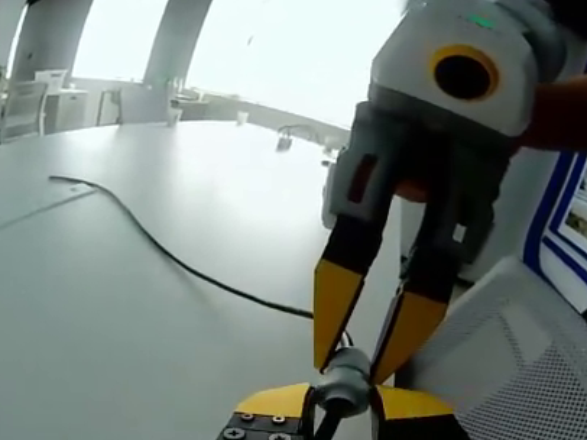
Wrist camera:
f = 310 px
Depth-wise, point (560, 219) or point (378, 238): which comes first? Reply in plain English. The closer one is point (378, 238).
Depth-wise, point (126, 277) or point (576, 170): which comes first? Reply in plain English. The closer one is point (126, 277).
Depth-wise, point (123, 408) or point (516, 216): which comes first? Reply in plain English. The closer one is point (123, 408).
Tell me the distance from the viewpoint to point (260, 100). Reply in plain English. 273 cm or so.
